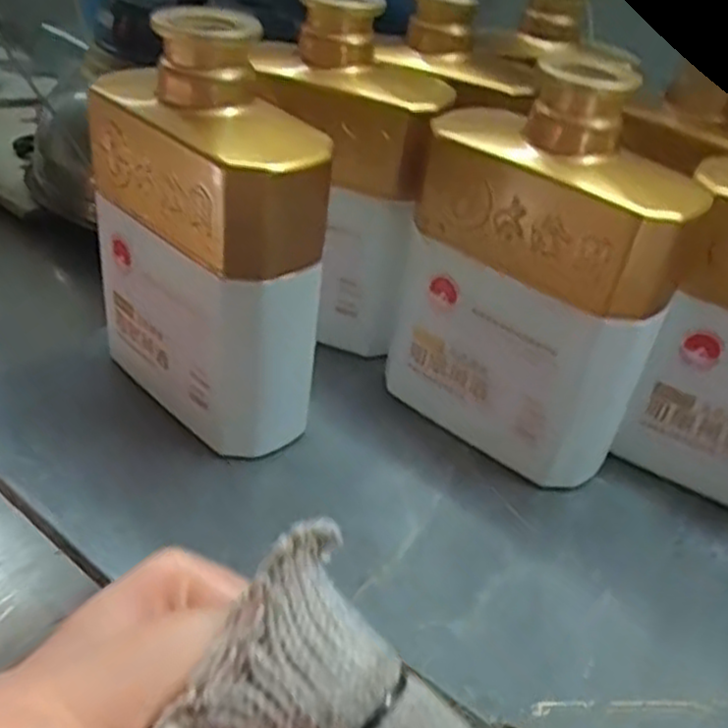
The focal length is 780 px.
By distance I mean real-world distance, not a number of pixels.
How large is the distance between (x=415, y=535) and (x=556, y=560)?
59 millimetres

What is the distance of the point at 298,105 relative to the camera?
1.135ft

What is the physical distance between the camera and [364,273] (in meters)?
0.381

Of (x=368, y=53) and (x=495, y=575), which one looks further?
(x=368, y=53)

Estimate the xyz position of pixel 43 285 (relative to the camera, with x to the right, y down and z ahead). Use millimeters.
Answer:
(-296, -73, 717)

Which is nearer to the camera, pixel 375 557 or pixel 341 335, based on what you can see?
pixel 375 557

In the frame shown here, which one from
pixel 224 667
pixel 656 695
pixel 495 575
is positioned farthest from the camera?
pixel 495 575

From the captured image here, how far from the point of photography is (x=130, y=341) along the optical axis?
1.192 ft

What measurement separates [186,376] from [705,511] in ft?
0.789

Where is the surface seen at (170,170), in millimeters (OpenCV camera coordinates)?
(-71, -71, 288)

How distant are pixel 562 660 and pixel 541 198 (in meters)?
0.170

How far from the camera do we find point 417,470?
35.5cm

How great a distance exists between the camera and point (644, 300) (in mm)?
293

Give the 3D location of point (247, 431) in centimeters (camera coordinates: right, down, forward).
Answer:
(-5.1, 2.9, 33.5)

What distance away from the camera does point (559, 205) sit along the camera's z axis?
11.38 inches

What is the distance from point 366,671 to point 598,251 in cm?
20.6

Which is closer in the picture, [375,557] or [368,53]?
[375,557]

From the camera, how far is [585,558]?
0.322 metres

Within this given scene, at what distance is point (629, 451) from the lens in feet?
1.200

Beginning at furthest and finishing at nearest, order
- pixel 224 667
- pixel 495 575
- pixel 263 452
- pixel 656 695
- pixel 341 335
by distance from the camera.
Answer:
pixel 341 335
pixel 263 452
pixel 495 575
pixel 656 695
pixel 224 667

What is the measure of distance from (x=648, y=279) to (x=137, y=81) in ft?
0.713

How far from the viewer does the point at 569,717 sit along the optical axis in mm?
264

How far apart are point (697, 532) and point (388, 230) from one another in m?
0.193
